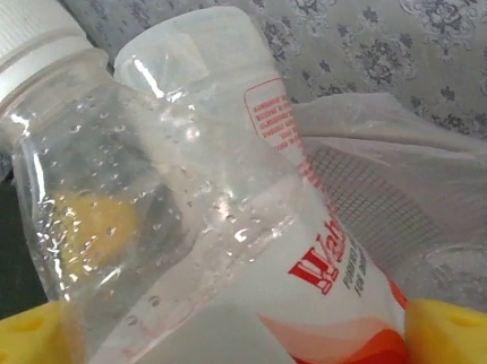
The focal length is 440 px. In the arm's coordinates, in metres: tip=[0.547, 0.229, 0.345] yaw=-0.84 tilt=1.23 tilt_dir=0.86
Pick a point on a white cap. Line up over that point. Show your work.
White cap: pixel (3, 40)
Going straight down, the gripper lands at: (247, 324)
Offset right in the picture: about -0.029 m
Offset up in the picture: about 0.037 m
Picture right, in the arm's axes = (cos(yaw), sin(yaw)) = (cos(-0.84), sin(-0.84)) = (0.667, -0.745)
Picture up, in the arm's axes = (-sin(yaw), cos(yaw)) = (0.745, 0.667)
Move = offset right * picture right + offset up * picture up = -0.029 * (0.667, -0.745) + 0.037 * (0.745, 0.667) = (0.008, 0.046) m
Goal = tip + move = (0.547, 0.229) + (0.008, 0.046) = (0.555, 0.275) m
Distance to move = sqrt(0.008^2 + 0.046^2) = 0.047 m
Already lined up (within 0.02 m)? 0.047 >= 0.02, so no
